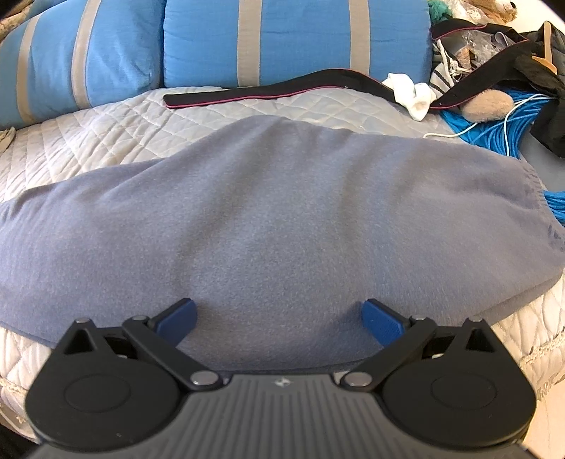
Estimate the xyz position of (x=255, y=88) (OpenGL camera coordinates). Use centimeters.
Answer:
(-4.6, 27.3, -41.5)

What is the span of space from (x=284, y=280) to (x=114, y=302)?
94 mm

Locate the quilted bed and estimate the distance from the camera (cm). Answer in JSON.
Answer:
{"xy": [106, 134], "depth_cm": 30.4}

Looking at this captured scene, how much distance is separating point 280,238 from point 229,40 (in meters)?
0.460

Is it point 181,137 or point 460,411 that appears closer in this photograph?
point 460,411

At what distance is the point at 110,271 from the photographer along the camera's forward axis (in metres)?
0.135

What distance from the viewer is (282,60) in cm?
41.6

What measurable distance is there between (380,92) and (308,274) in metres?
0.429

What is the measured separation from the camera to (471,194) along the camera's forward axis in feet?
0.657

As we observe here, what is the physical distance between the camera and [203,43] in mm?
391

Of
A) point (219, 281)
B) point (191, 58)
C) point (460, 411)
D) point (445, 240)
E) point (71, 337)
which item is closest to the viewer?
point (460, 411)

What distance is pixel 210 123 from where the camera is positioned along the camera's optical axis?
13.59 inches

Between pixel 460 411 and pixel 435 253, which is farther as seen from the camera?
pixel 435 253

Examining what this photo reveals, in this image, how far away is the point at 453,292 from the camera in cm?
13.8

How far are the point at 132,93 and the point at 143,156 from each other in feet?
0.966

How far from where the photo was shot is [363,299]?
0.135 metres

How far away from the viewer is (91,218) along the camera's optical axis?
0.165 m

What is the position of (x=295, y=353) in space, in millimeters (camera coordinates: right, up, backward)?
(7, -52, -112)
